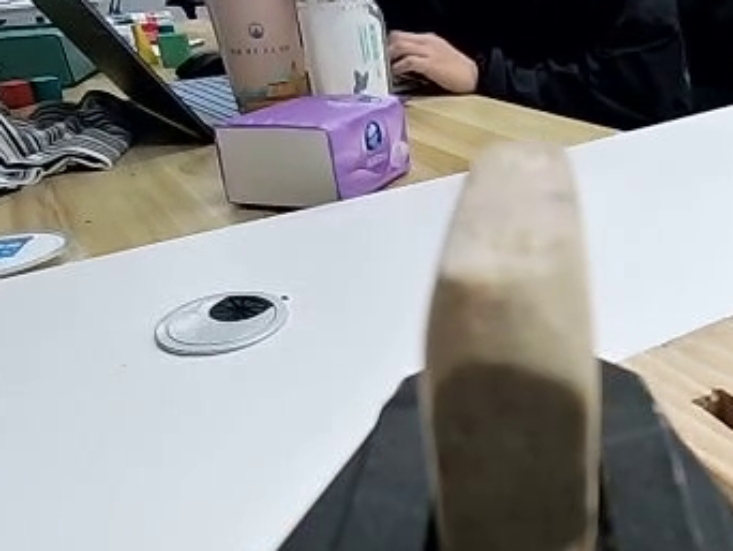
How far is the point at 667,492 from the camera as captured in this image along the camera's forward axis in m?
0.057

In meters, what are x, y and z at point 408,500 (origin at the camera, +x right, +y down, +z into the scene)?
(0.004, 0.023, 0.065)

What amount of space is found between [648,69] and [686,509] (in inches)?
31.92

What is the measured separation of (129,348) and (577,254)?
9.45 inches

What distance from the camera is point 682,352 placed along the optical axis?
0.176m

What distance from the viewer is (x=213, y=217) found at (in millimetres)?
445

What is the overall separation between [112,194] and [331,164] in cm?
16.3

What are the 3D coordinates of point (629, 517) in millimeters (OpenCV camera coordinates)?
(24, 22, 55)

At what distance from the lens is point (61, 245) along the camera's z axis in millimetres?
418

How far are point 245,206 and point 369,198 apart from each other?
4.47 inches

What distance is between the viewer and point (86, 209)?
47.4 centimetres

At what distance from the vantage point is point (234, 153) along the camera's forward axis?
17.89 inches

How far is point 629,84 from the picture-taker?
0.754 m

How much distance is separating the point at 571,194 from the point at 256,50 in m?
0.654

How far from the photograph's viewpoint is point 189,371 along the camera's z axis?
25.1 centimetres

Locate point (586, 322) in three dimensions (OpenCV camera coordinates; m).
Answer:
(0.019, 0.004, 0.053)

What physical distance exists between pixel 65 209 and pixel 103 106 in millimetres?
210

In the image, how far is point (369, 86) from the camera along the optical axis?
560 mm
